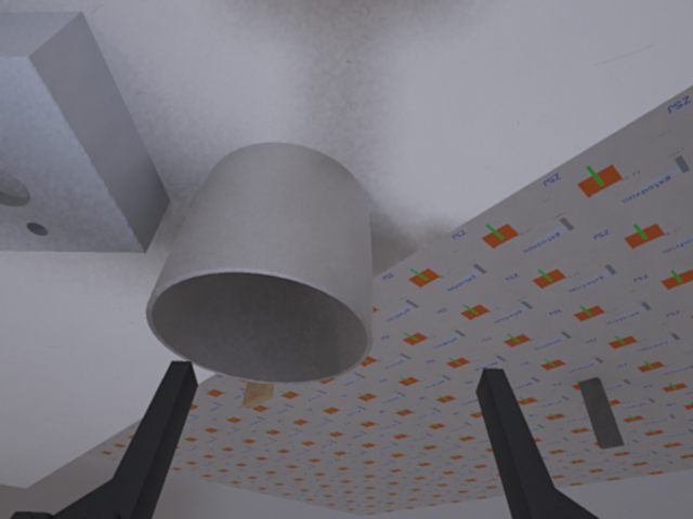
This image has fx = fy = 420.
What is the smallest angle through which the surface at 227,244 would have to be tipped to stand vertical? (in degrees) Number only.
0
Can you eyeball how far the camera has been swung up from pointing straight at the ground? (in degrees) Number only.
50
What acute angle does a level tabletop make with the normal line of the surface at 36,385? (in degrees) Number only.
90
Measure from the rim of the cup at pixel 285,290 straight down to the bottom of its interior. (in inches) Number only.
2.6
